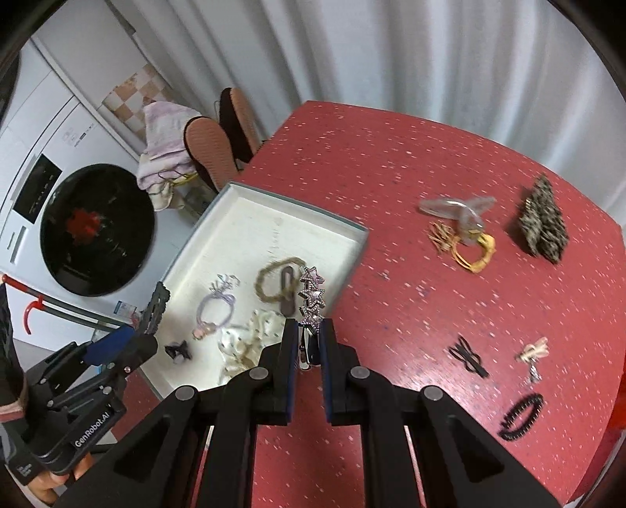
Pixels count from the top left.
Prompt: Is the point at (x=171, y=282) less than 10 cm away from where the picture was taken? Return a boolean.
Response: false

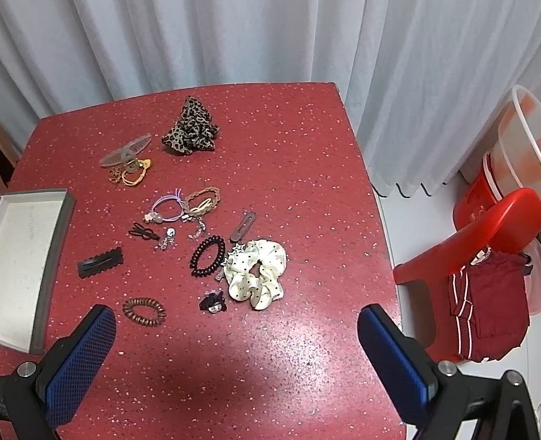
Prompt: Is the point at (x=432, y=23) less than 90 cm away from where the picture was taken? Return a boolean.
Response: true

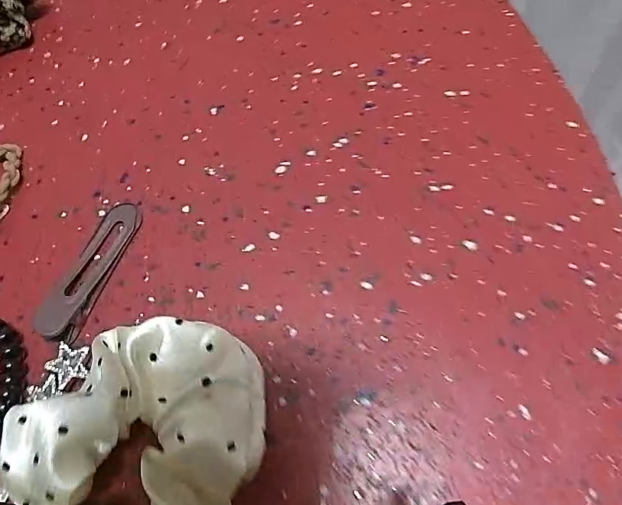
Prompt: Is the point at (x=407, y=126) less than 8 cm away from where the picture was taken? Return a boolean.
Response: false

